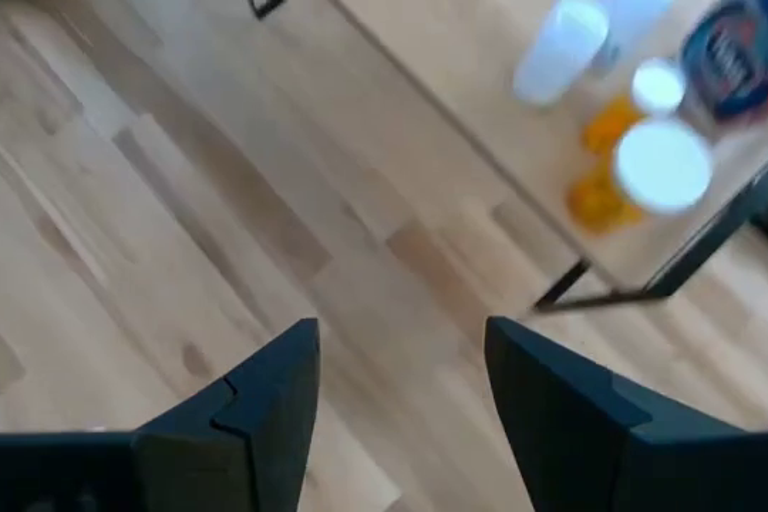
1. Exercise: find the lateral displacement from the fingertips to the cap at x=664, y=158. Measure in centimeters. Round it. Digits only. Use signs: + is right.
13
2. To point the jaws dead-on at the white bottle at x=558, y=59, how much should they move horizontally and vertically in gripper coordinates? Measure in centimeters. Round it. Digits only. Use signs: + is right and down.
9, -7
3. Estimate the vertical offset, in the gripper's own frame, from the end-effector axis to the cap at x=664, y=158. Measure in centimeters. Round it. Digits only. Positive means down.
-2
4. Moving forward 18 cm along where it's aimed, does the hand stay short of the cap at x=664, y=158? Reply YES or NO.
NO.
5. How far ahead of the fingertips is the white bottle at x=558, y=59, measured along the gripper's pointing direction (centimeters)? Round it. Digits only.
17
